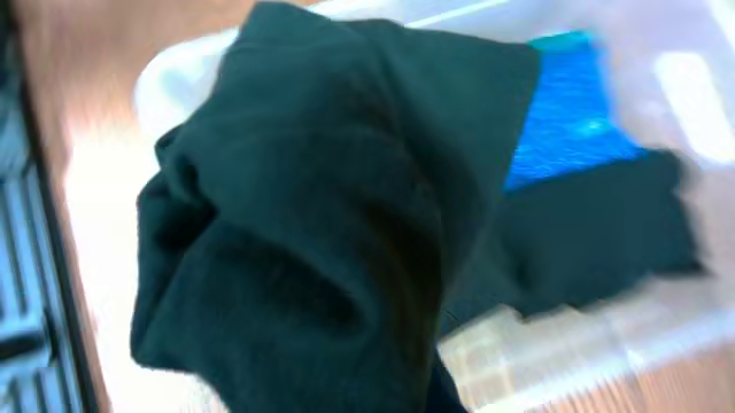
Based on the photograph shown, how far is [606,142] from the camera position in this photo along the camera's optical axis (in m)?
0.309

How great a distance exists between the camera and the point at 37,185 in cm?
35.2

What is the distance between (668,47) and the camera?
11.05 inches

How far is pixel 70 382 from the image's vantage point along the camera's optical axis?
0.329 metres

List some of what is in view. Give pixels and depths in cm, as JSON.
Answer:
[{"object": "sparkly blue cloth", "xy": [569, 109], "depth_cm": 31.7}, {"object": "packed black cloth", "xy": [609, 231], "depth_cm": 28.0}]

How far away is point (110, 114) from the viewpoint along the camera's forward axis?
37.3 cm

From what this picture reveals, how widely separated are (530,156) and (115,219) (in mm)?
387

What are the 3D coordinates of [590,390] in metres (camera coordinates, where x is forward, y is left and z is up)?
(0.349, -0.215, -0.176)

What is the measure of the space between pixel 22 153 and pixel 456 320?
16.76 inches

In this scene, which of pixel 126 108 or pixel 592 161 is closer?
pixel 592 161

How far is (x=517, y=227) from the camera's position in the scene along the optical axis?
29.0cm

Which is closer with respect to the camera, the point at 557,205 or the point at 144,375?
the point at 557,205

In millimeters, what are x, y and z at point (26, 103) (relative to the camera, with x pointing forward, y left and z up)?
(362, 331, 99)

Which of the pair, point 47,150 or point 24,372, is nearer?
point 24,372

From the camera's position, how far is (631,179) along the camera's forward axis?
28.0 centimetres

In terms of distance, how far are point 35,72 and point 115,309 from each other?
255mm

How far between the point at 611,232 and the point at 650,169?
5.7 cm

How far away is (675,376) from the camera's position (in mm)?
350
